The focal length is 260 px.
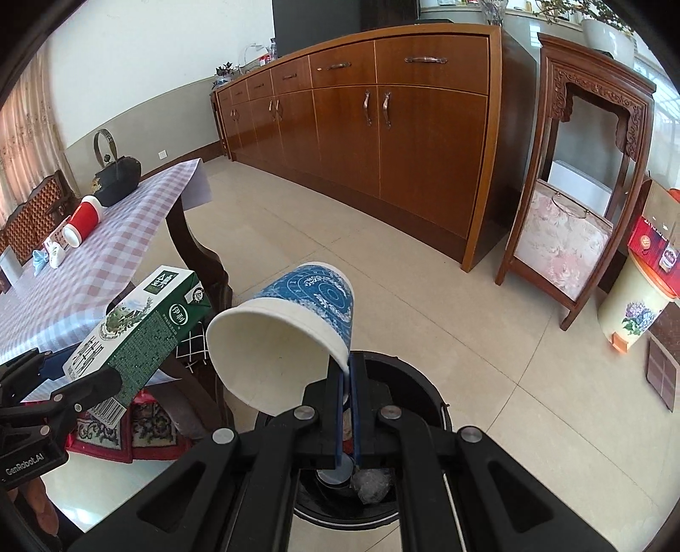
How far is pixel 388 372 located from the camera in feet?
1.159

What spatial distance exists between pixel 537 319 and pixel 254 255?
1.020 meters

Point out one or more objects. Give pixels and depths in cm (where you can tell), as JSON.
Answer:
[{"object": "trash bin", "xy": [425, 382], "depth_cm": 31.7}, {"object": "blue-and-white paper cup", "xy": [293, 327]}]

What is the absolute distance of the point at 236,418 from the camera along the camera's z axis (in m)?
0.522

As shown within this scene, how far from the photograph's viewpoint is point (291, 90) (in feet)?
3.146

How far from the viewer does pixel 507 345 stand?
0.595 m

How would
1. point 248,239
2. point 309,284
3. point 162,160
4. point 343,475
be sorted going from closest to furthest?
point 309,284, point 343,475, point 248,239, point 162,160

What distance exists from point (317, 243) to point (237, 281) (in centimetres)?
33.1

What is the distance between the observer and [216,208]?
134.5 centimetres

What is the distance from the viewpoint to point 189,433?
361mm

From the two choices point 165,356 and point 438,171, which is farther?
point 438,171

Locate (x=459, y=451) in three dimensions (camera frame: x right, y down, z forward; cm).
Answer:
(3.4, 4.6, 6.0)

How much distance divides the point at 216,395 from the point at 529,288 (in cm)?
96.4

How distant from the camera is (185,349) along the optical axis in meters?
0.529

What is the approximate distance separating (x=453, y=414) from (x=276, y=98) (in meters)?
1.550

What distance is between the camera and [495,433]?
1.458 ft

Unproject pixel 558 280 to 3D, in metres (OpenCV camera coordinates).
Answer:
(0.631, -0.035, 0.572)

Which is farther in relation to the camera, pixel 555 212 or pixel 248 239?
pixel 248 239
